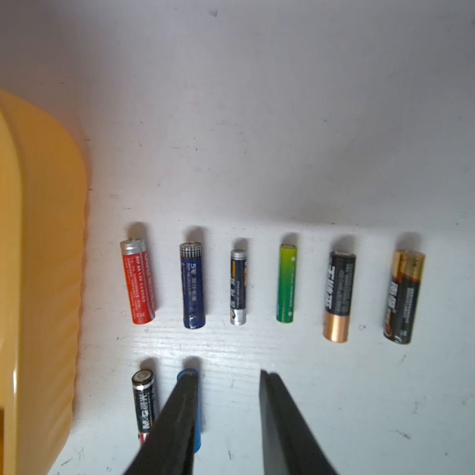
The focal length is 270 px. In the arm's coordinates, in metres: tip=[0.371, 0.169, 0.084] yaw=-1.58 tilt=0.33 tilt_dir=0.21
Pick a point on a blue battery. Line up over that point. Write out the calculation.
Blue battery: pixel (194, 319)
Spot straight below the gripper: (233, 312)
Error right in the picture ≈ -0.023 m
Error up in the picture ≈ -0.003 m
Picture right, in the arm's axes = (cos(yaw), sin(yaw)) = (cos(-1.58), sin(-1.58)) = (-0.009, -1.000)
Picture up, in the arm's axes = (-sin(yaw), cos(yaw)) = (1.000, -0.009)
Move = error right · picture right + error up · picture up = -0.023 · (-0.009, -1.000) + (-0.003) · (1.000, -0.009) = (-0.003, 0.023) m
Target = tip + move = (0.371, 0.169) + (-0.003, 0.023) = (0.368, 0.192) m
Distance to move = √((-0.003)² + 0.023²) = 0.023 m
Lined up before the move (within 0.02 m)? 0.023 ≥ 0.02, so no
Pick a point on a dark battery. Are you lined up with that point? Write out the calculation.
Dark battery: pixel (408, 261)
Spot straight below the gripper: (233, 312)
Error right in the picture ≈ 0.094 m
Error up in the picture ≈ 0.032 m
Picture right, in the arm's axes = (cos(yaw), sin(yaw)) = (cos(-1.58), sin(-1.58)) = (-0.009, -1.000)
Picture up, in the arm's axes = (-sin(yaw), cos(yaw)) = (1.000, -0.009)
Move = error right · picture right + error up · picture up = 0.094 · (-0.009, -1.000) + 0.032 · (1.000, -0.009) = (0.031, -0.094) m
Target = tip + move = (0.371, 0.169) + (0.031, -0.094) = (0.402, 0.075) m
Distance to move = √(0.031² + (-0.094)²) = 0.099 m
Lined up (within 0.02 m)? 0.099 ≥ 0.02, so no
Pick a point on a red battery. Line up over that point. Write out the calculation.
Red battery: pixel (134, 248)
Spot straight below the gripper: (233, 312)
Error right in the picture ≈ -0.057 m
Error up in the picture ≈ 0.035 m
Picture right, in the arm's axes = (cos(yaw), sin(yaw)) = (cos(-1.58), sin(-1.58)) = (-0.009, -1.000)
Picture up, in the arm's axes = (-sin(yaw), cos(yaw)) = (1.000, -0.009)
Move = error right · picture right + error up · picture up = -0.057 · (-0.009, -1.000) + 0.035 · (1.000, -0.009) = (0.036, 0.057) m
Target = tip + move = (0.371, 0.169) + (0.036, 0.057) = (0.407, 0.226) m
Distance to move = √(0.036² + 0.057²) = 0.067 m
Lined up before the move (within 0.02 m)? 0.067 ≥ 0.02, so no
